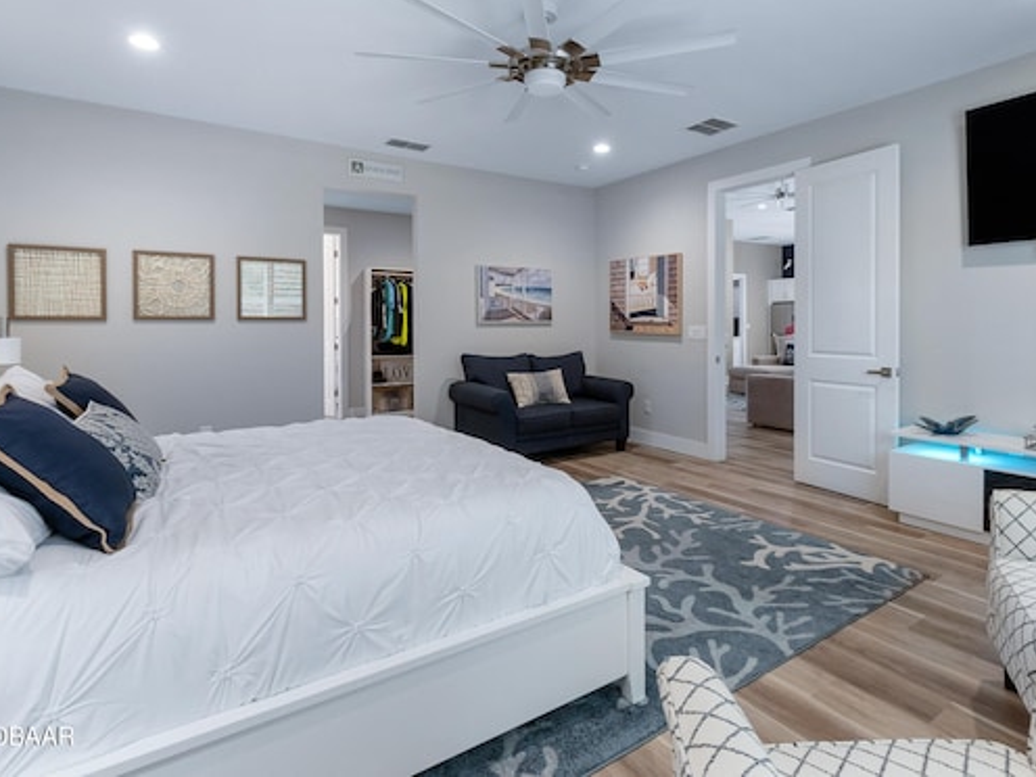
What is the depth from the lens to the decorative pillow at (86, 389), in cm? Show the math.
Opposite edges: (51, 382), (133, 417)
Real size parallel to the image plane ≈ 35.7 cm
Size in pixels = √((133 − 51)² + (417 − 382)²) = 89 px
Focal length ≈ 570 px
Distance = focal length × real size / size in pixels = 570 × 35.7 / 89 = 228.6 cm
